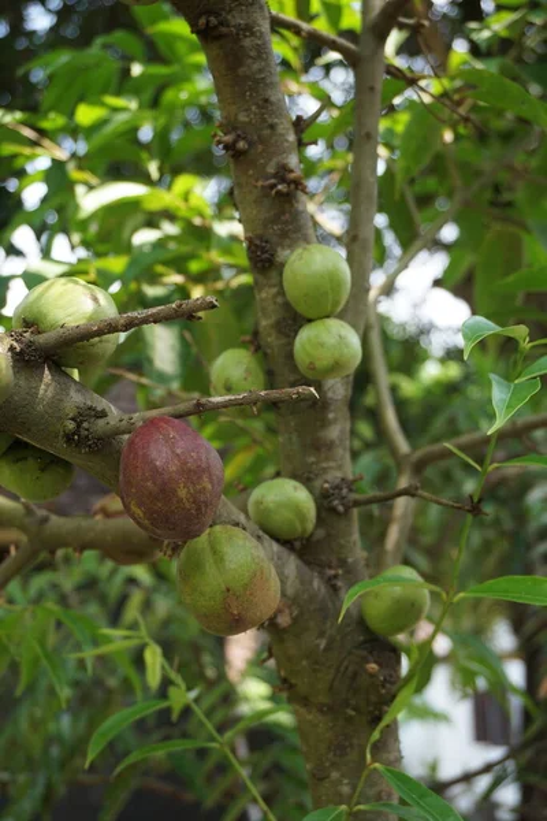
How far should the jaws open to grab the green fruit at pixel (227,580)? No need to be exact. Don't use digits.
Answer:
five centimetres
Can you estimate how wide the round fruit at pixel (170,479) actually is? No need to be exact. Don't use digits.
Answer:
five centimetres
How long is the green leaf at pixel (163,751) in actual size? No need to be exact. Don't use digits.
Answer:
six centimetres
What is the distance between the round fruit at pixel (170,479) and the green fruit at pixel (227,580), measured point to point? No need to be exact. Don't use digits.
Answer:
eight centimetres
